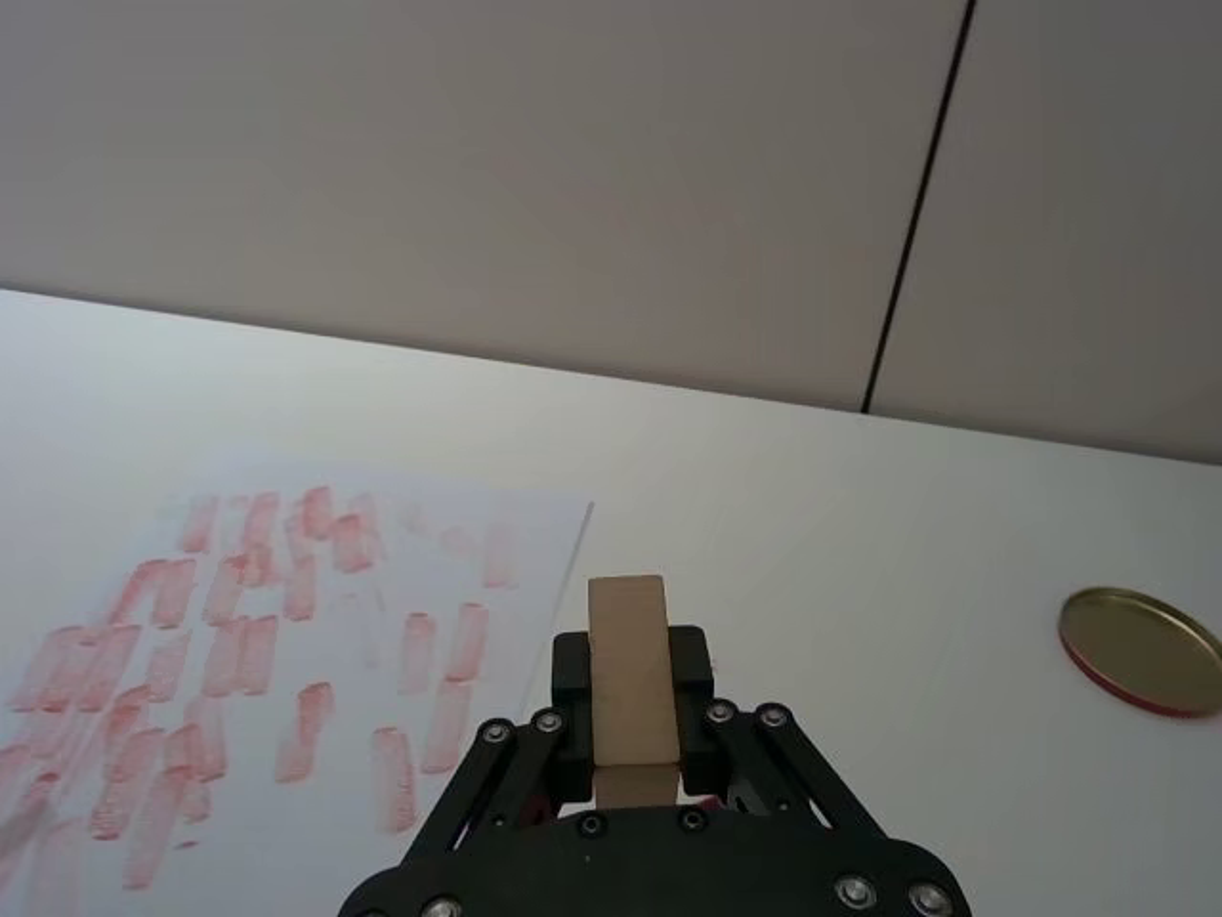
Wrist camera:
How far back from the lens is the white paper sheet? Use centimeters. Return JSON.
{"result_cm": 29.5}
